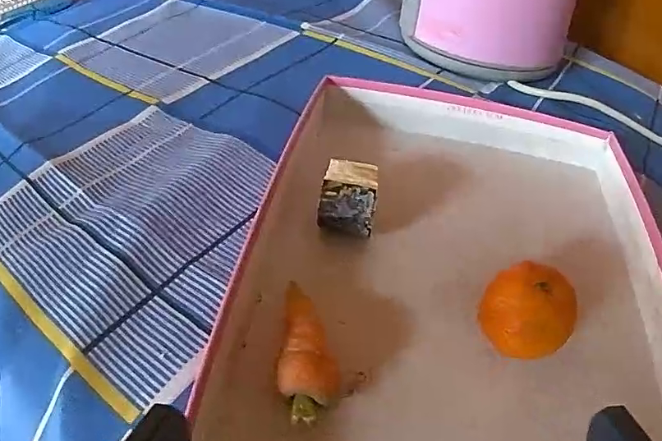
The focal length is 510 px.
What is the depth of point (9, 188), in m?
0.232
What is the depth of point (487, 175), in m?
0.284
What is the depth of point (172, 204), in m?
0.235
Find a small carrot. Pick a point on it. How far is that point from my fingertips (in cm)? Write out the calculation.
Where the fingertips would meet: pixel (384, 392), depth ≈ 13.1 cm
Small carrot: pixel (306, 366), depth ≈ 16.6 cm
Forward = object depth - fingertip depth = 16.6 - 13.1 = 3.5 cm
Right of the fingertips ≈ -2.6 cm
Down from the fingertips ≈ 0.1 cm
Total distance = √(forward² + right² + down²) = √(3.5² + (-2.6)² + 0.1²) = 4.4 cm
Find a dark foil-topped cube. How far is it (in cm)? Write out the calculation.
Position in the image: (347, 204)
Edge pixels: (342, 233), (354, 162)
Size in the image = √((354 - 342)² + (233 - 162)²) = 72 px
Real size ≈ 3.2 cm
Depth = focal length · real size / size in the image = 510 · 3.2 / 72 = 22.7 cm
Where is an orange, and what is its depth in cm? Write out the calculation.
Position in the image: (530, 304)
Edge pixels: (489, 340), (568, 281)
Size in the image = √((568 - 489)² + (340 - 281)²) = 99 px
Real size ≈ 3.8 cm
Depth = focal length · real size / size in the image = 510 · 3.8 / 99 = 19.6 cm
